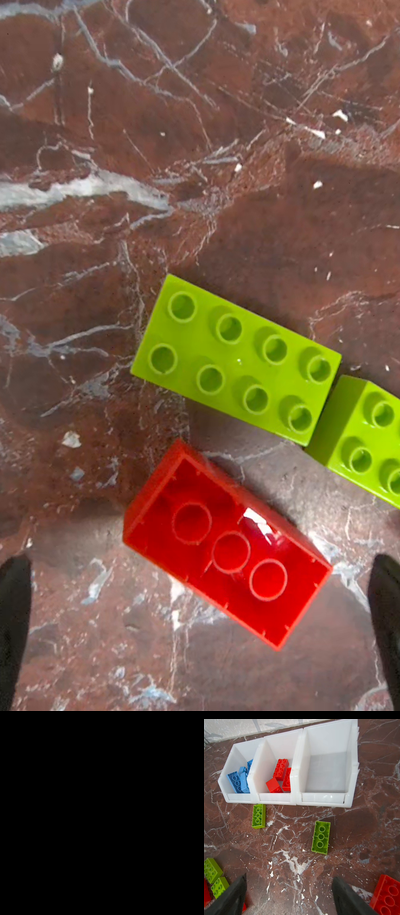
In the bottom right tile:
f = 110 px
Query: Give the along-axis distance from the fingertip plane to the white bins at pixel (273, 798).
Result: About 8.7 in
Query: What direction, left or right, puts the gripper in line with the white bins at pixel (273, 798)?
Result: Left
